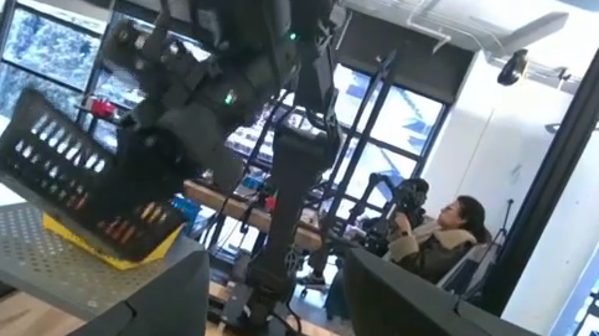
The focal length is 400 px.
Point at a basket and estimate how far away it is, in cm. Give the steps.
Position in the image: (48, 161)
Edge pixels: (8, 127), (153, 250)
Size in pixels = √((153 − 8)² + (250 − 127)²) = 190 px
Real size ≈ 13.1 cm
Distance = focal length × real size ÷ size in pixels = 400 × 13.1 ÷ 190 = 27.6 cm
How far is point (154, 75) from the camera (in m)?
0.272
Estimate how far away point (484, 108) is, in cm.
400.9
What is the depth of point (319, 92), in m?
0.460
